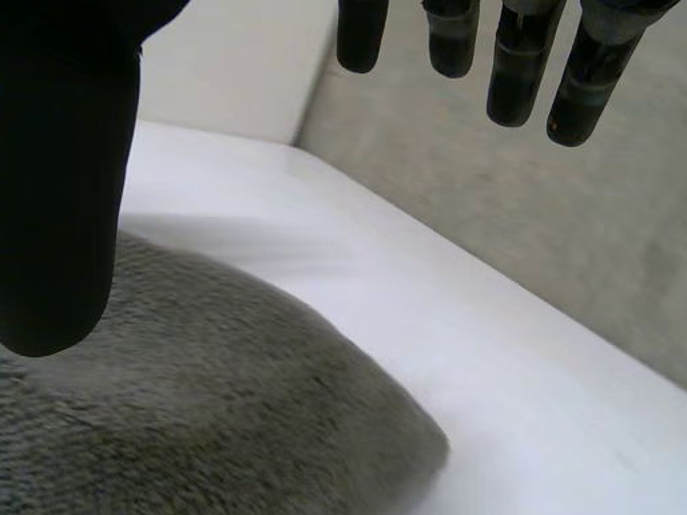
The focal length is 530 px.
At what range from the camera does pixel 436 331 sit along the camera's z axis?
45.4 centimetres

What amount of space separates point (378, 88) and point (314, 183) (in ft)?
0.65

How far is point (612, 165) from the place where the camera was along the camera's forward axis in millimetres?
608

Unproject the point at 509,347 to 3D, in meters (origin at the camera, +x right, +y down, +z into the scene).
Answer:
(0.153, 0.083, 0.482)

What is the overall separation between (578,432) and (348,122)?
2.042 ft

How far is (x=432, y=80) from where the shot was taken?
76.2 centimetres

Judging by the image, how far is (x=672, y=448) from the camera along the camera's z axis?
16.66 inches

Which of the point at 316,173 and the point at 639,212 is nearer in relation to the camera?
the point at 639,212

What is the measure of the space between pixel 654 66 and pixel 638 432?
397 mm

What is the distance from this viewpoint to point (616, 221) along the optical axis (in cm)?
60.7

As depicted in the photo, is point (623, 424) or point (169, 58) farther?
point (169, 58)

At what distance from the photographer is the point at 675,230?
567mm

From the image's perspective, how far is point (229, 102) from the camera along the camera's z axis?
2.642ft

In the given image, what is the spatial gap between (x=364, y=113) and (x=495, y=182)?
0.26 metres

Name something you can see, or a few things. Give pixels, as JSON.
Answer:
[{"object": "towel", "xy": [162, 456]}]

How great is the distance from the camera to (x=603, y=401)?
45.4 cm

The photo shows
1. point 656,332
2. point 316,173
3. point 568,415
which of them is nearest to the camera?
point 568,415

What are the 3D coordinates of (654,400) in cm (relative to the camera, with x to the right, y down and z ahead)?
(30.0, 13.8, 50.0)
